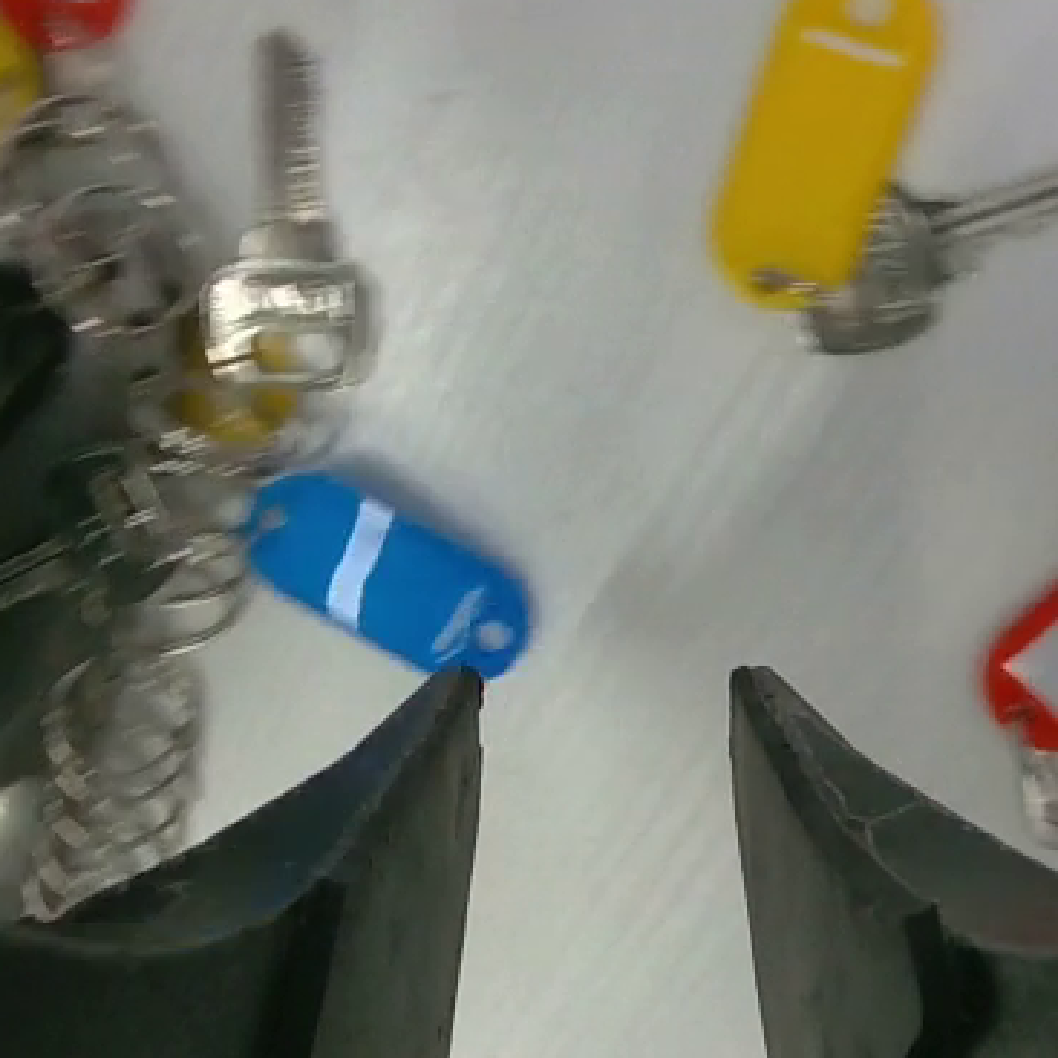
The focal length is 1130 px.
False or true: from the camera, it is false that the yellow-tagged key near (860,30) is right of the blue-tagged key near (335,549)?
false
Which way would you flick the red plastic handle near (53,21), right or left from the camera's view, to widen its gap to the yellow-tagged key near (860,30)?
left
If you're looking at the blue-tagged key near (335,549) in the image and want to look at the red plastic handle next, which way do you shift your gaze, left or right?
left
If paint floods the photo upward from the bottom, does the blue-tagged key near (335,549) stay clear of it longer than the yellow-tagged key near (860,30)?
no
